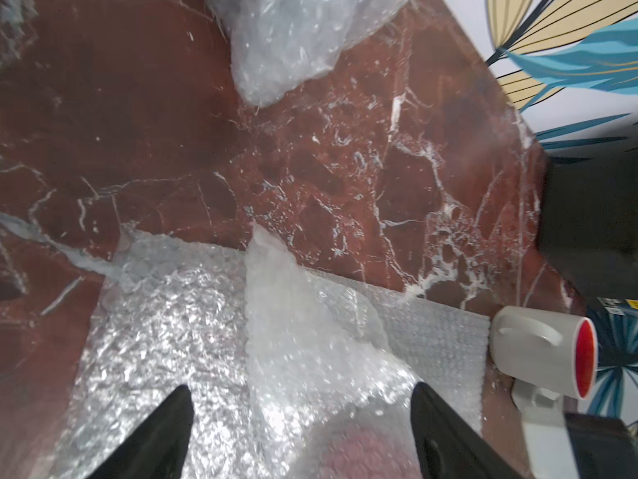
The white mug lies, in relation to the bubble wrap @ <167, 337>, on the right side of it in the image.
the bubble wrap @ <167, 337> is the destination; in depth from the camera, the white mug goes closer
